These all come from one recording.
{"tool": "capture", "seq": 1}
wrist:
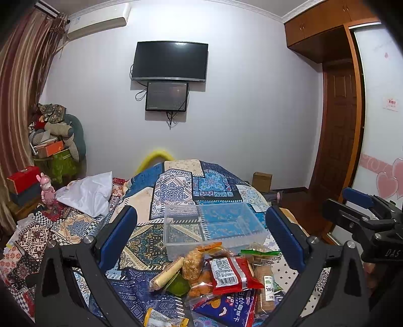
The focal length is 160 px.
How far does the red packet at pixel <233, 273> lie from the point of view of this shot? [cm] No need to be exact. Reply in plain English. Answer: Roughly 22cm.
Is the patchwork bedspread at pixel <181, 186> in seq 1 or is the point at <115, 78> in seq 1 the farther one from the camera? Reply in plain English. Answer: Farther: the point at <115, 78> in seq 1
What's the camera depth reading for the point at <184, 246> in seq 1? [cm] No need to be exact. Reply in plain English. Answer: Its depth is about 30cm.
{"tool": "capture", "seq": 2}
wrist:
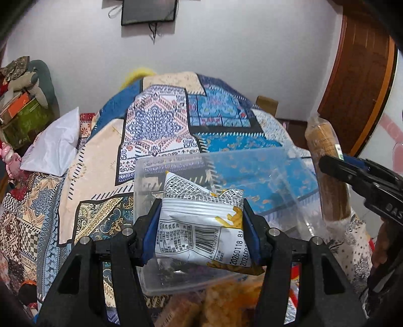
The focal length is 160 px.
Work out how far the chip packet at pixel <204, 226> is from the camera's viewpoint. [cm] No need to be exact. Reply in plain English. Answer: Approximately 9cm.
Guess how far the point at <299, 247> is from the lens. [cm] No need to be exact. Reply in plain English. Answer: Somewhere near 6cm.
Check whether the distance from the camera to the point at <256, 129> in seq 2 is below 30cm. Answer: No
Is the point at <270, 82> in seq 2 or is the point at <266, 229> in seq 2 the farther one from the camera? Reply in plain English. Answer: The point at <270, 82> in seq 2 is further away.
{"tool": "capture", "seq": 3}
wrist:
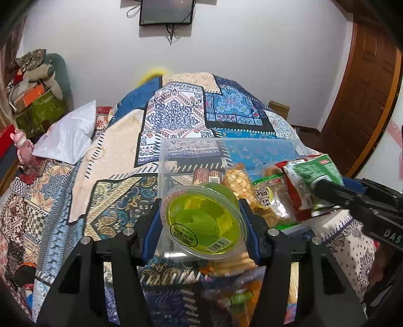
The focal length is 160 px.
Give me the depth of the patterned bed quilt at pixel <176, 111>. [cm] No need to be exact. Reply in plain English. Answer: Close to 42cm.
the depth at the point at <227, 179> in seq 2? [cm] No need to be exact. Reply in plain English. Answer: It's 27cm away.
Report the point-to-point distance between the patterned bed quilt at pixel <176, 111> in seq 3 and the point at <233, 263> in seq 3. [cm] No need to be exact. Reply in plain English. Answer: My estimate is 39cm.
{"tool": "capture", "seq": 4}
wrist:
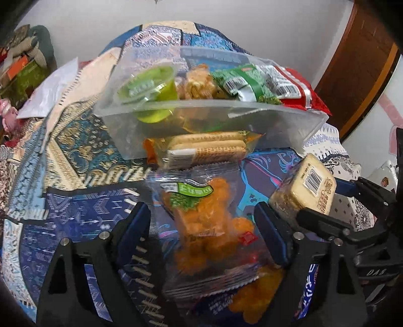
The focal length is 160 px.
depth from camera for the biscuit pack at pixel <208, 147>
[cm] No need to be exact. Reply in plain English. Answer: 13cm or so.
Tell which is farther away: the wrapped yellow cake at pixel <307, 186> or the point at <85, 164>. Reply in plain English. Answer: It's the point at <85, 164>.
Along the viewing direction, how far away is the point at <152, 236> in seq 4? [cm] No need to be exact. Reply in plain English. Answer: I'd say 11cm.
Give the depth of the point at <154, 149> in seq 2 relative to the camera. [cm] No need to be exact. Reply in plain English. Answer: I'd estimate 31cm.
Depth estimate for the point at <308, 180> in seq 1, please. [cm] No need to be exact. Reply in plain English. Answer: Somewhere near 200cm.
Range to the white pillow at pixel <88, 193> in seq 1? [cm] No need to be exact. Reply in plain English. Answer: I'd say 77cm.
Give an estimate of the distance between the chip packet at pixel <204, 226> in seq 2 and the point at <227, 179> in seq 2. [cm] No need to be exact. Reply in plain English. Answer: About 19cm.
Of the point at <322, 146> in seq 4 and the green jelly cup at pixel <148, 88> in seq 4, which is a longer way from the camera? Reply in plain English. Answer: That's the point at <322, 146> in seq 4.
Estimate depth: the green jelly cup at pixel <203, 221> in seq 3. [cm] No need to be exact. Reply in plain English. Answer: 9cm or so.
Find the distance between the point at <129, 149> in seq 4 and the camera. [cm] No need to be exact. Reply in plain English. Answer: Somewhere near 14cm.
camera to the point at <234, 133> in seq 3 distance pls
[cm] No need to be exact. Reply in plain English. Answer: The depth is 38cm.
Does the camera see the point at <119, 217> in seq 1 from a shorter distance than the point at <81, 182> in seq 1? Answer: Yes
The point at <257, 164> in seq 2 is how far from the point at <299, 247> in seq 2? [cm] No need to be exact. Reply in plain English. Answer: The distance is about 26cm.
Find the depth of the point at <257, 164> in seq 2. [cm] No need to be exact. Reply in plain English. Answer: 31cm from the camera.
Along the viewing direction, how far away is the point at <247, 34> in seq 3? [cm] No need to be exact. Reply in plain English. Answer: About 93cm.
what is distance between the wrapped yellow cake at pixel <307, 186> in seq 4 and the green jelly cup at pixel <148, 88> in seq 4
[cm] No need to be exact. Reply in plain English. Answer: Around 16cm, point to point.
